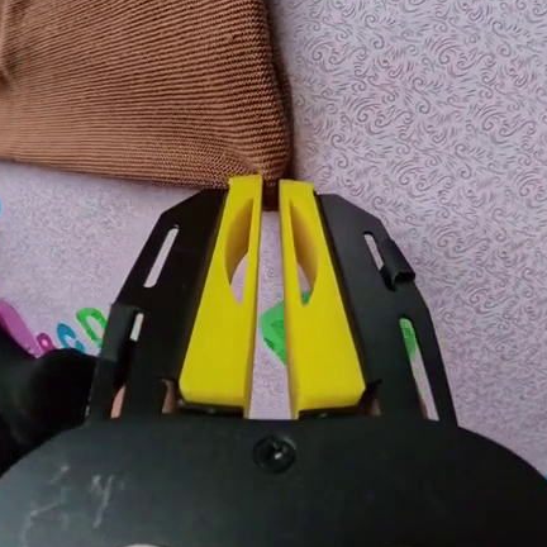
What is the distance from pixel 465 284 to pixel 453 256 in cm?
1.7

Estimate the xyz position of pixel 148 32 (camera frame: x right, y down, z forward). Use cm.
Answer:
(-6.8, -12.2, 14.9)

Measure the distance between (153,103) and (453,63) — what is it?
0.15m

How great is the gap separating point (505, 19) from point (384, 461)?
17.2 centimetres

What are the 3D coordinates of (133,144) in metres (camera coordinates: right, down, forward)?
(-0.084, -0.072, 0.190)

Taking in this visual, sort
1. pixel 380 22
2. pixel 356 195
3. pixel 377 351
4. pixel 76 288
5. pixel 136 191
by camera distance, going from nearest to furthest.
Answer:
pixel 377 351, pixel 380 22, pixel 356 195, pixel 136 191, pixel 76 288

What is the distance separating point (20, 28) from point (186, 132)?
0.17 metres

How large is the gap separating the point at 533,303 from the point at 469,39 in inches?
5.36

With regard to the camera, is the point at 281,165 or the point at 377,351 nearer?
the point at 377,351

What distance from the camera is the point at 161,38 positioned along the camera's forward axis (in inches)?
5.83

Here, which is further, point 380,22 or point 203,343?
point 380,22

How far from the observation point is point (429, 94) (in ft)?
0.45

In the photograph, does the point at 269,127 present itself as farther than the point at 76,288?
No

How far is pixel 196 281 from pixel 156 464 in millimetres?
43

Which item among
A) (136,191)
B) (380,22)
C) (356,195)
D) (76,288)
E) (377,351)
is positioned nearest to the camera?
(377,351)

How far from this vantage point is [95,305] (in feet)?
0.92

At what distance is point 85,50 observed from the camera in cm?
16.8

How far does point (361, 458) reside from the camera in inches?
2.07

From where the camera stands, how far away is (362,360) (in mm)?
72

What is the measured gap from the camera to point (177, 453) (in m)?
0.05

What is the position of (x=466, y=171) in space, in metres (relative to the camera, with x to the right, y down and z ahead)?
(0.091, -0.043, 0.146)

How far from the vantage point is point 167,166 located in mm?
186

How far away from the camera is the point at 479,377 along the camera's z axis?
0.19m
